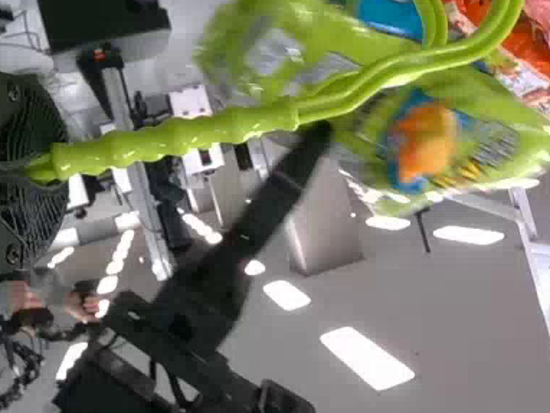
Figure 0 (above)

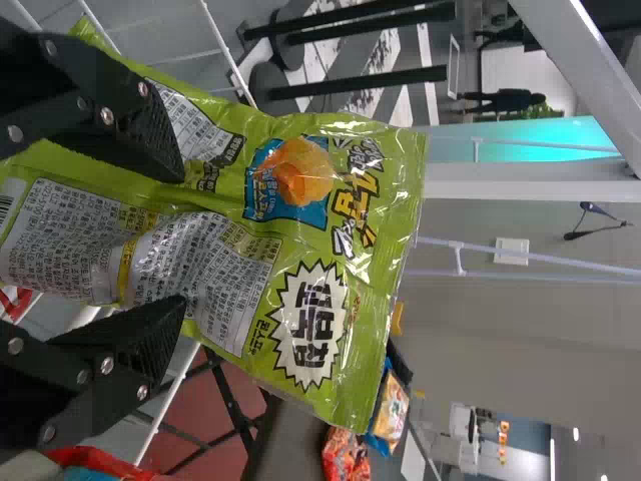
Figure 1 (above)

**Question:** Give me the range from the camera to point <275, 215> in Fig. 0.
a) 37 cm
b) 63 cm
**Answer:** a

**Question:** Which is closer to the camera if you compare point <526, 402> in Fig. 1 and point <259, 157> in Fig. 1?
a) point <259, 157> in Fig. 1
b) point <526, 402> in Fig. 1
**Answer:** a

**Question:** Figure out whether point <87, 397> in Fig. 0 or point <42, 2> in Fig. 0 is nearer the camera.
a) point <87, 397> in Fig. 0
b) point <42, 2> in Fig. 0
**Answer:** a

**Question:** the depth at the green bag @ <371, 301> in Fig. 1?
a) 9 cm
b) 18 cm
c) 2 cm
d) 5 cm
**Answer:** b

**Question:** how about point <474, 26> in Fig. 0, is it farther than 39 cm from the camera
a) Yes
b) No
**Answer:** a

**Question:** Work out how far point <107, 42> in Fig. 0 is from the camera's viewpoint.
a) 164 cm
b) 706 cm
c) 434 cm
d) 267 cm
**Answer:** d

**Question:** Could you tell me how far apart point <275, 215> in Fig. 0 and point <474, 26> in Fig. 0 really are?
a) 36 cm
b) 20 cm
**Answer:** a

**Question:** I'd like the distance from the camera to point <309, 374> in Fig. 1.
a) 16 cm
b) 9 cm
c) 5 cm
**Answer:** a

